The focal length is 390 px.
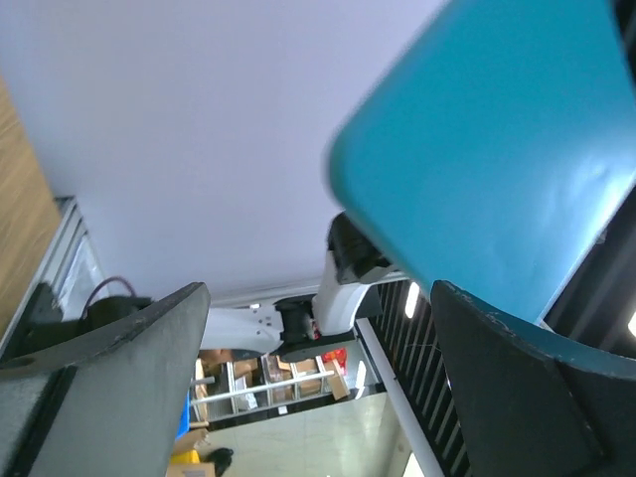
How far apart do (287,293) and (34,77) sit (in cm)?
63.3

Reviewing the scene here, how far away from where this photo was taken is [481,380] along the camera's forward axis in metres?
0.101

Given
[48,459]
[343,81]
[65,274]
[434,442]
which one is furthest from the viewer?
[434,442]

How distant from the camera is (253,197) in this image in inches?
31.33

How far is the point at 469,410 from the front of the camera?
0.362 feet

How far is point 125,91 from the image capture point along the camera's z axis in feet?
2.039

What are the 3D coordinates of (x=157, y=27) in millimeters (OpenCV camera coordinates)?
(-248, -324, 582)

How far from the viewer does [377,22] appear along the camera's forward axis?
64.6 cm

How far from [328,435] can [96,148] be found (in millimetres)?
3940

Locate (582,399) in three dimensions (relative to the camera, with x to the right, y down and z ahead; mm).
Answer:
(42, 26, 62)

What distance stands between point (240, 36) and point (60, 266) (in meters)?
0.467

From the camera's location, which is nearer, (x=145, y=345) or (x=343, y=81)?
(x=145, y=345)

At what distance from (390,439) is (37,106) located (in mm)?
4245

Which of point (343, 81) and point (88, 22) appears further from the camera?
point (343, 81)

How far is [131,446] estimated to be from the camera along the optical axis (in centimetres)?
9.1

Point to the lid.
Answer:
(497, 149)

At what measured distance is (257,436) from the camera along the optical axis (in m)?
3.872

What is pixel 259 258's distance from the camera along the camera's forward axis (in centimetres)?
89.6
